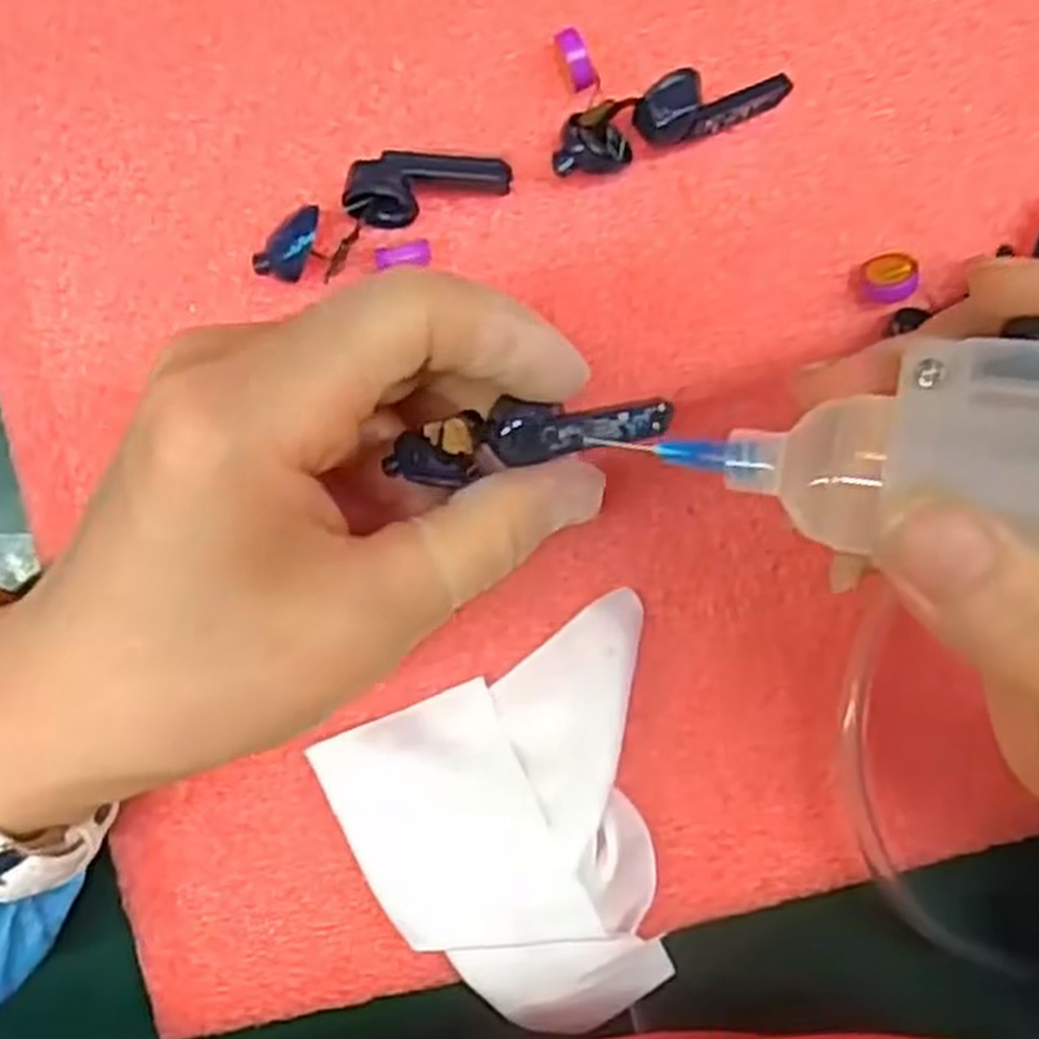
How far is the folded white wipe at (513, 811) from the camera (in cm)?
22.4
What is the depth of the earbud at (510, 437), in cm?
19.7
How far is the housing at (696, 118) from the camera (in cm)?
21.6
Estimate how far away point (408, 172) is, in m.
0.207
